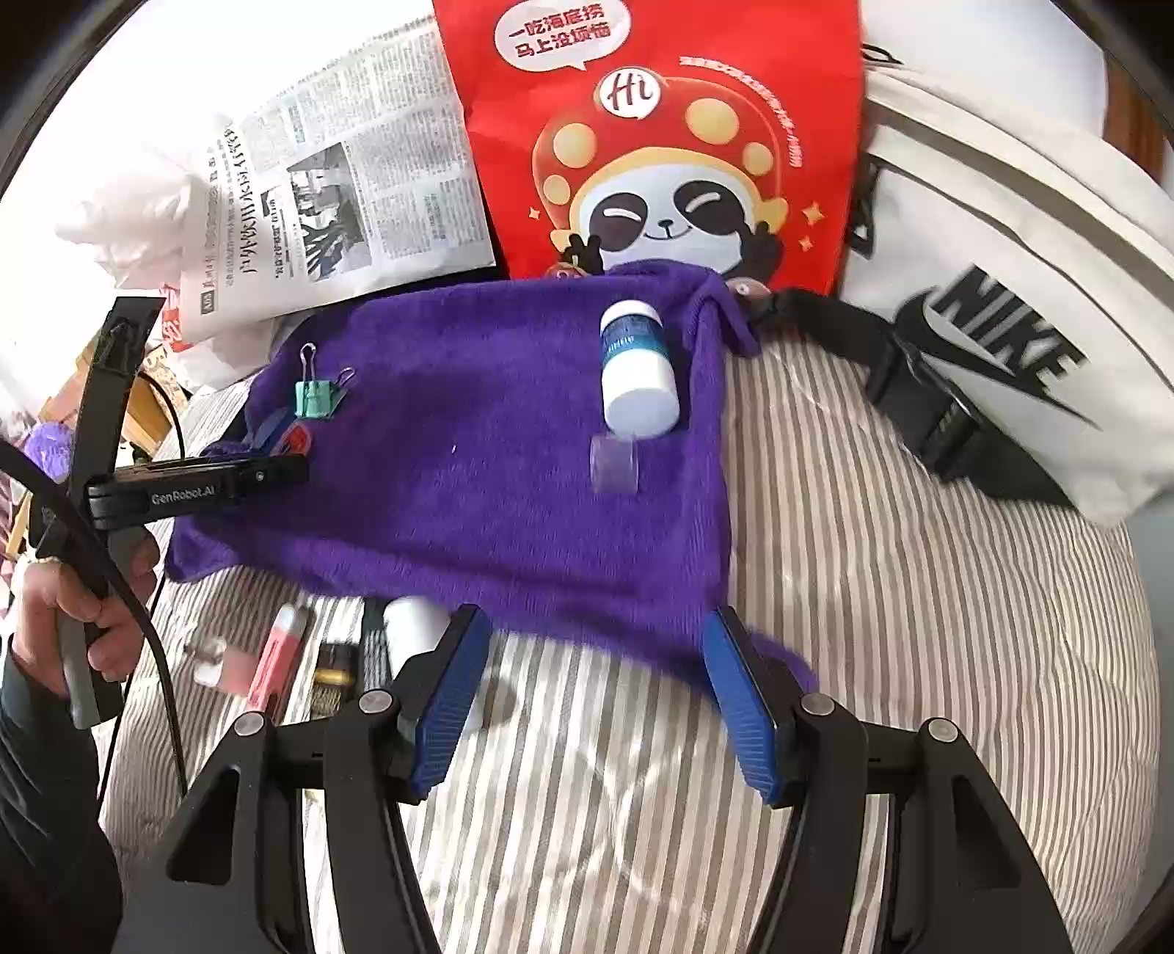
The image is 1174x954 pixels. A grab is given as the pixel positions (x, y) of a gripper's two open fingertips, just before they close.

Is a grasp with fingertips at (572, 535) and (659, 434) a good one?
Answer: No

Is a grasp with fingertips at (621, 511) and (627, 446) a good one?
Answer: Yes

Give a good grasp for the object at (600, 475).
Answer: [[572, 485], [663, 470]]

